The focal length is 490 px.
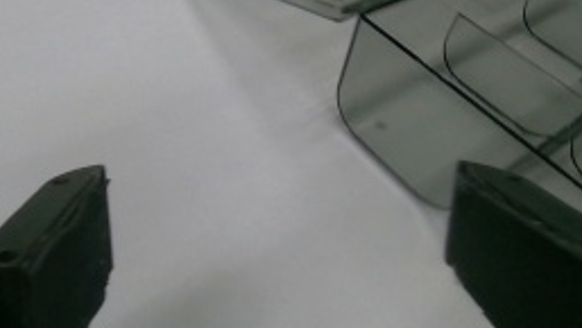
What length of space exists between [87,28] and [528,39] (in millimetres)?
199

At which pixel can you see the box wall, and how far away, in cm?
(415, 107), 15.6 cm

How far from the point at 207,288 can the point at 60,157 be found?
0.07m

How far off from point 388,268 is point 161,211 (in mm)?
72

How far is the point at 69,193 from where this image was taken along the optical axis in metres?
0.08

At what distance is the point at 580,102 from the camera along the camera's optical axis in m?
0.22

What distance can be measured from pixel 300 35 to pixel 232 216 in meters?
0.10

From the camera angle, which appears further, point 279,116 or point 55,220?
point 279,116

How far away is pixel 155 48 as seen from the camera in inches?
7.74

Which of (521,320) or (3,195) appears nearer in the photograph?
(521,320)

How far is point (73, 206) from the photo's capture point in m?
0.08

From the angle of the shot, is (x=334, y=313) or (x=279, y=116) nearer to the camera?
(x=334, y=313)

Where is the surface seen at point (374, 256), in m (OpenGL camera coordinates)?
(0.025, -0.029, -0.157)

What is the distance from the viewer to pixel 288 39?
8.48 inches

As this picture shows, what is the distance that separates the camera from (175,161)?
165mm

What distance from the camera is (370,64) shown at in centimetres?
16.2

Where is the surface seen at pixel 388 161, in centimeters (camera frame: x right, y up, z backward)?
(3.3, 0.1, -17.6)

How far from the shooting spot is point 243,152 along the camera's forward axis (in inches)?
6.79
